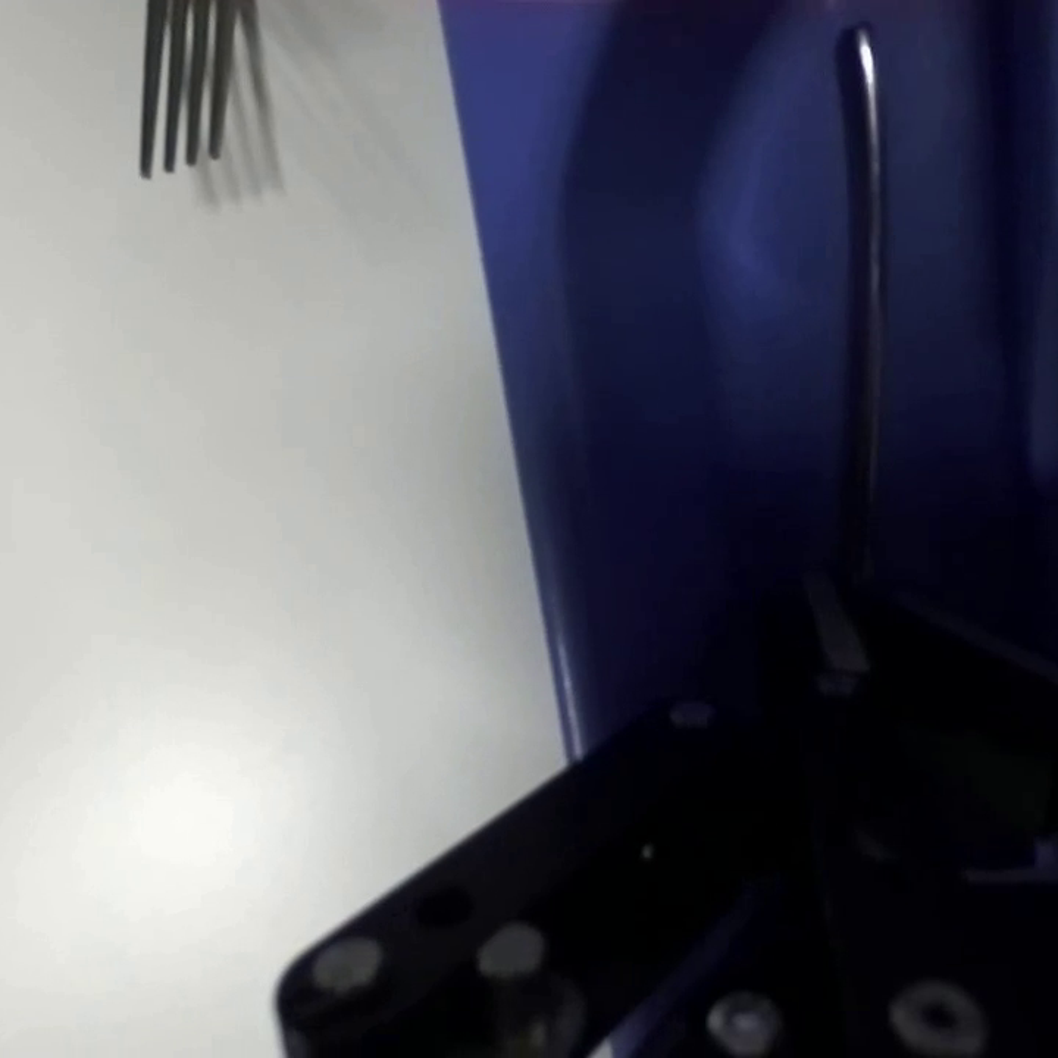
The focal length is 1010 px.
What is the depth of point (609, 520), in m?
0.154
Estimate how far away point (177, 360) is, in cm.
20.4
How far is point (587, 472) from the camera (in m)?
0.149
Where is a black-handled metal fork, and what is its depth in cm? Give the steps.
Pixel: (194, 49)
Opposite edges: (142, 85), (229, 90)
Span in the image = √((229 - 142)² + (90 - 85)²) = 87 px
Real span ≈ 1.6 cm
Depth = focal length · real span / span in the image = 1010 · 1.6 / 87 = 18.6 cm
